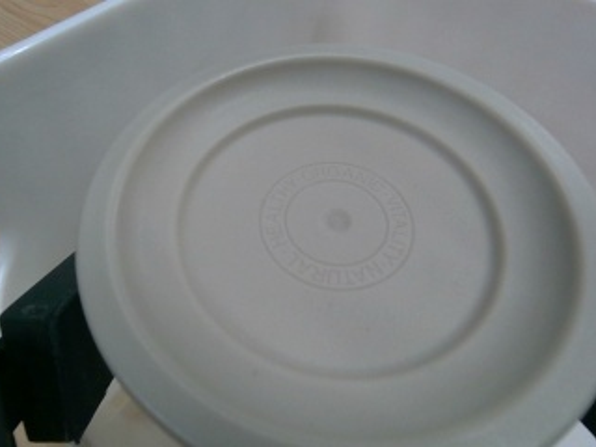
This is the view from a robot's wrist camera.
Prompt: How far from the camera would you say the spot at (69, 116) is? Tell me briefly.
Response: 9.2 cm or so.

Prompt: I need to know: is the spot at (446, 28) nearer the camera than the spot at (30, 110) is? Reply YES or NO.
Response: NO.

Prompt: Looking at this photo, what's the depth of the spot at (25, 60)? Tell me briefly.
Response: That's 8.0 cm.

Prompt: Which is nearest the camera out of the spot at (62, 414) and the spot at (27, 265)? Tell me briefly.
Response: I'd say the spot at (62, 414).

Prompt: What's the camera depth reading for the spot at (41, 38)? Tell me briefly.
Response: 8.1 cm or so.

